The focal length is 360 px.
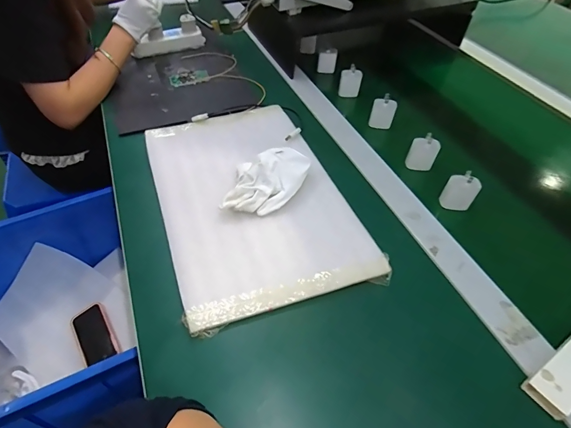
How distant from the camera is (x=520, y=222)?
746 millimetres

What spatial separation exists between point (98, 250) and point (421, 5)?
3.170 feet

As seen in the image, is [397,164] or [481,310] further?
[397,164]

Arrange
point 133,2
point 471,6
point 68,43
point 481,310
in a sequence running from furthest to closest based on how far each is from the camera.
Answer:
point 471,6 > point 133,2 > point 68,43 > point 481,310

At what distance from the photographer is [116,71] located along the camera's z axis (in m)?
0.727

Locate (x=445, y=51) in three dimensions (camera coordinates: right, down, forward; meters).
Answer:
(0.391, -0.401, 0.955)

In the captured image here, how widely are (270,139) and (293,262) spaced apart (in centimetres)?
25.7

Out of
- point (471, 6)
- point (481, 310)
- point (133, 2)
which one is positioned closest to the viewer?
point (481, 310)

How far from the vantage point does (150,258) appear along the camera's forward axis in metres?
0.478

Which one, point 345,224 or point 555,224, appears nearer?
point 345,224

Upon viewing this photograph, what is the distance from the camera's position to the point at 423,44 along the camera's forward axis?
0.934m

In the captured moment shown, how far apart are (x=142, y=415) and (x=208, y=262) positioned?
22.3cm

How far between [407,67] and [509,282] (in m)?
0.565

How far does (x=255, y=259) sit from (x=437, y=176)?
42.1cm

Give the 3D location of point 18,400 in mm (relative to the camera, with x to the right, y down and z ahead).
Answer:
(-397, 279, 496)

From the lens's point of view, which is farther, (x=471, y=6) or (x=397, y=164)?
(x=471, y=6)

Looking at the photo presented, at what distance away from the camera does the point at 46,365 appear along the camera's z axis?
2.460 ft

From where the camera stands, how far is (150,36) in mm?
823

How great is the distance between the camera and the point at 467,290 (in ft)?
1.584

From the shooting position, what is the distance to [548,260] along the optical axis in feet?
2.326

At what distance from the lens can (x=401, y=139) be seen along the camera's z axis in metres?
0.766

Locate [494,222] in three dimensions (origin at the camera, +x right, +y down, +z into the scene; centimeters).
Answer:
(40.9, 1.8, 77.4)

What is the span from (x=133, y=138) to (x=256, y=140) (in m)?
0.229
